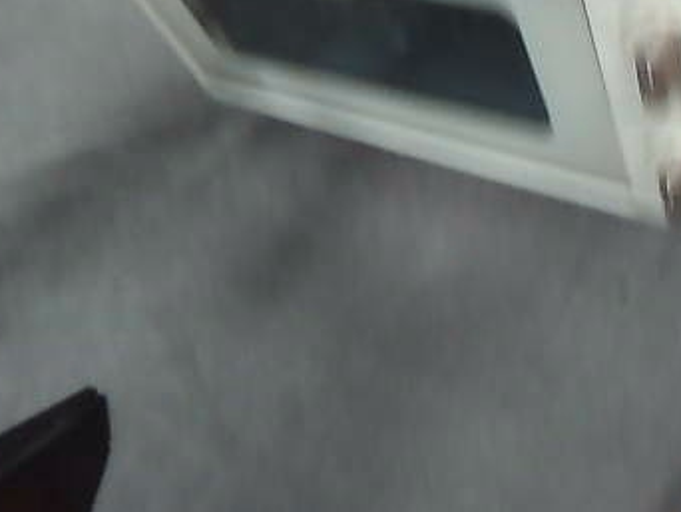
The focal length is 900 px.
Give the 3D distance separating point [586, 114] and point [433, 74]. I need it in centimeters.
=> It comes to 9.5 centimeters.
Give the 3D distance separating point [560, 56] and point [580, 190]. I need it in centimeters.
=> It comes to 10.0 centimeters.
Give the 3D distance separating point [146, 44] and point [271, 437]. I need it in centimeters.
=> It comes to 35.1 centimeters.
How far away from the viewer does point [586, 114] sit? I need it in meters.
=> Roughly 0.365 meters from the viewpoint.
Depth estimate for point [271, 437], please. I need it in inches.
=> Looks like 18.1 inches.
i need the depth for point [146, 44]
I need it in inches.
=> It's roughly 26.8 inches from the lens.
